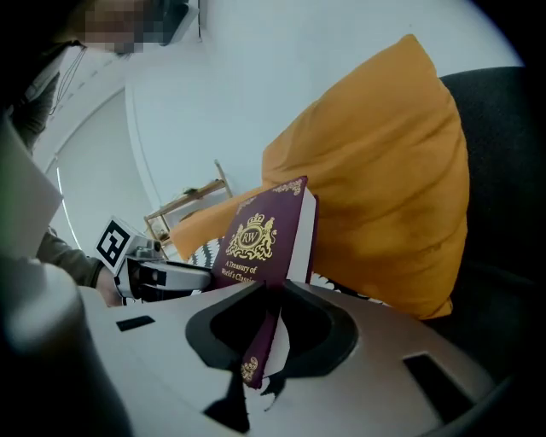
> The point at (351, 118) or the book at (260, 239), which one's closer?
the book at (260, 239)
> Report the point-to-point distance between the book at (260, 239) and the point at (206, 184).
109.8cm
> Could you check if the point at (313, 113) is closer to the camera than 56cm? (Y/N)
Y
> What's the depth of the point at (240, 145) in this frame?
105.1cm
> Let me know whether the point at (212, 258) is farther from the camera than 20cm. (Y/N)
Y
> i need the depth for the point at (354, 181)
19.1cm
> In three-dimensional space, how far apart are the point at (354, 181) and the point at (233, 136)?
117.6cm
